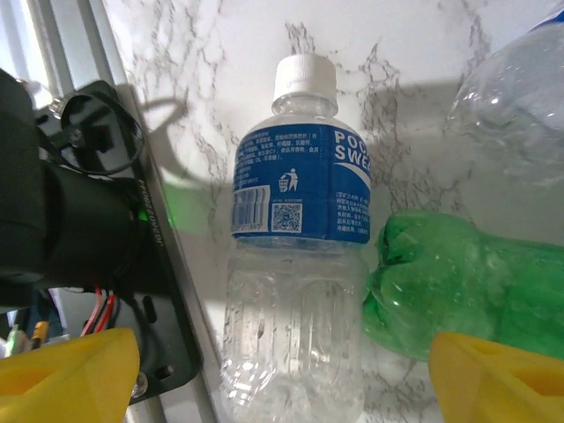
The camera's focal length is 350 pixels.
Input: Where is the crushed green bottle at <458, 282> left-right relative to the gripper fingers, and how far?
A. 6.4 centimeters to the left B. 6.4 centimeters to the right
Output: B.
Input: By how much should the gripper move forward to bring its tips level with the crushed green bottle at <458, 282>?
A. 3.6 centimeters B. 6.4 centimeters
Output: A.
